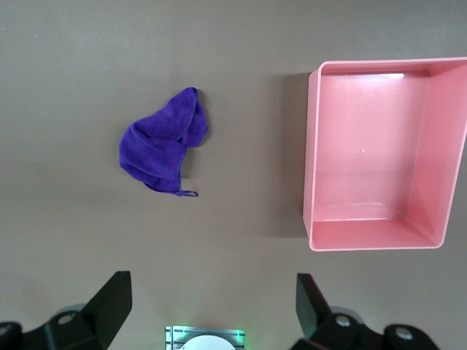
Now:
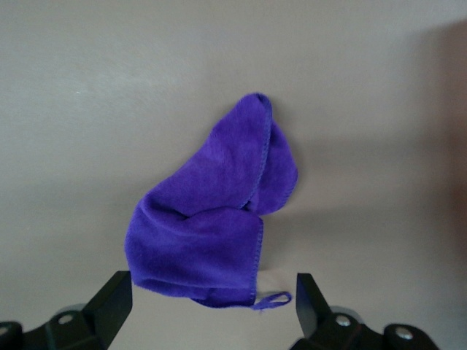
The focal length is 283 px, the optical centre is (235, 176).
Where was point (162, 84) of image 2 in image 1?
[149, 72]
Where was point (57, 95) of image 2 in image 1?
[93, 66]
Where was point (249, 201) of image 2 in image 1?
[181, 138]
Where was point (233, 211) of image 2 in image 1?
[173, 141]
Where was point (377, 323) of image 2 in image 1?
[239, 216]
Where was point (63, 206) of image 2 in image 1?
[84, 125]
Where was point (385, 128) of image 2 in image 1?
[253, 116]
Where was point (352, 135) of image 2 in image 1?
[237, 116]
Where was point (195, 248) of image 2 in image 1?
[151, 153]
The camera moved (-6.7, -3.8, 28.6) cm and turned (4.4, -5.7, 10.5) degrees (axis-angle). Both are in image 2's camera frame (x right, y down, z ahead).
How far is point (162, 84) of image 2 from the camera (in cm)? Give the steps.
In image 1: (149, 72)
Lens distortion: small
With the camera's turn undone = (149, 72) rotated by (-4.4, 5.7, -10.5) degrees = (166, 112)
Shift in y = 112 - 84 = 28 px
Pixels from centre = 112 - 176 = -64 px
Depth = (focal length * move down - pixels from centre * move ahead) / shift = (283 * (-3.8) - (-64) * 28.6) / 28 = (-1075.4 - (-1830.4)) / 28 = 755 / 28 = 27.0 cm
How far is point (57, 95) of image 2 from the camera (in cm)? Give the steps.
In image 1: (93, 66)
Lens distortion: small
With the camera's turn undone = (93, 66) rotated by (-4.4, 5.7, -10.5) degrees = (115, 118)
Shift in x = 115 - 57 = 58 px
Pixels from centre = 115 - 235 = -120 px
Depth = (focal length * move right - pixels from centre * move ahead) / shift = (283 * (-6.7) - (-120) * 28.6) / 58 = (-1896.1 - (-3432)) / 58 = 1535.9 / 58 = 26.5 cm
